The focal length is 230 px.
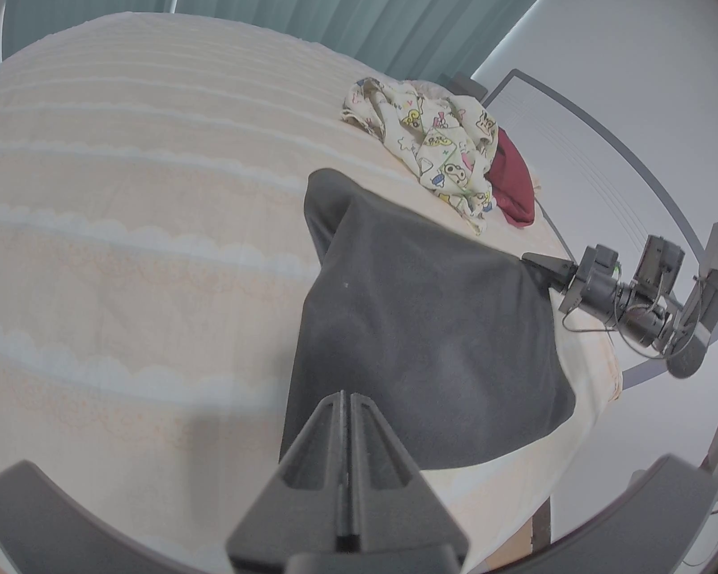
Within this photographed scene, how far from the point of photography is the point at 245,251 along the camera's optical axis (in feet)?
0.43

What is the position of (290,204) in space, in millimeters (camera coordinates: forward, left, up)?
(164, 51, 62)

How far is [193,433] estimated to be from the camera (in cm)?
7.6

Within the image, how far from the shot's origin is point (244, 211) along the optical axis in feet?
0.46

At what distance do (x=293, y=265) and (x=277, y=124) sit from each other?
182mm

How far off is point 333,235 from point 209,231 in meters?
0.08

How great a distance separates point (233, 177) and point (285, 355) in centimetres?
13.6

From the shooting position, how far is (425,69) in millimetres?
1120

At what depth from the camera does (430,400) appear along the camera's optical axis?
0.13m

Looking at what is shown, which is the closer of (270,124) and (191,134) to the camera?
(191,134)

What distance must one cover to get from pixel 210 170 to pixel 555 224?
1.07m

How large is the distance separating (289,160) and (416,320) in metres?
0.17

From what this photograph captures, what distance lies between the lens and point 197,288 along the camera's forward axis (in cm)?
10.7

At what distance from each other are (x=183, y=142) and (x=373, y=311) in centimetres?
20.3

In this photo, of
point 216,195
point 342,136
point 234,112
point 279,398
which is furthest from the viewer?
point 342,136

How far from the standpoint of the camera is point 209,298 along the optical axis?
10.8cm

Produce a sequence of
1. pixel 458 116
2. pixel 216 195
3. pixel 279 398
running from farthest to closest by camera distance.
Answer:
pixel 458 116 > pixel 216 195 > pixel 279 398

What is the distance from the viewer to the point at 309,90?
30.7cm

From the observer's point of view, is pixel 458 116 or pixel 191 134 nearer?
pixel 191 134

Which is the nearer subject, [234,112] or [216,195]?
[216,195]

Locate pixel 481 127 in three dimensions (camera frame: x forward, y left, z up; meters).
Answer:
(0.315, -0.209, 0.264)

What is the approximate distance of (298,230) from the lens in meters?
0.16

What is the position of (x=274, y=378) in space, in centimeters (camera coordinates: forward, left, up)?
(10.7, 4.2, -4.6)
